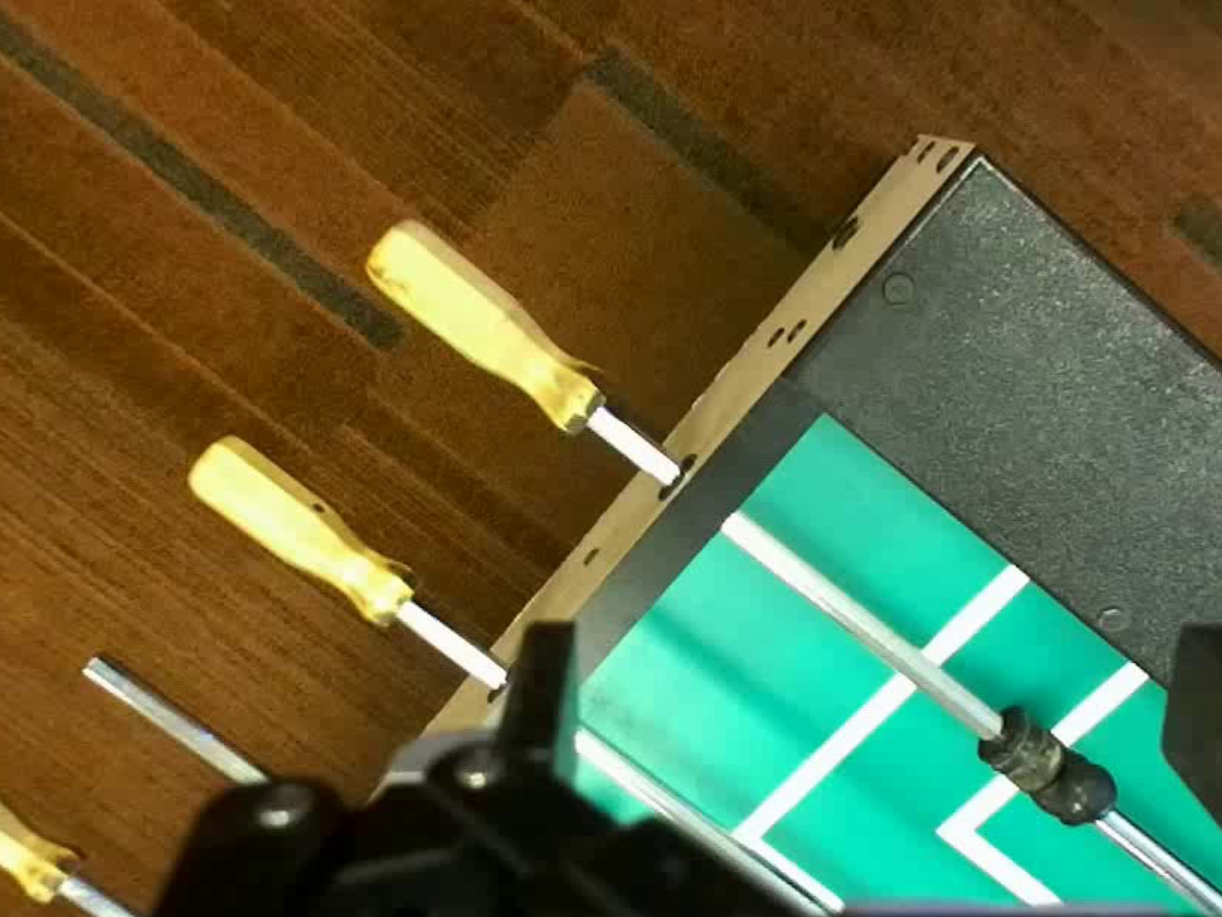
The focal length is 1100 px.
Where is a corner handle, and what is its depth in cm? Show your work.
Location: (474, 323)
Edges: (380, 238), (591, 417)
Span in pixels = √((591 − 380)² + (417 − 238)²) = 277 px
Real span ≈ 12.3 cm
Depth = focal length × real span ÷ span in pixels = 1100 × 12.3 ÷ 277 = 48.8 cm
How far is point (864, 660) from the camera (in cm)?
63.5
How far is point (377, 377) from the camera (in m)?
1.377
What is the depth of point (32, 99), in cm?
128.2
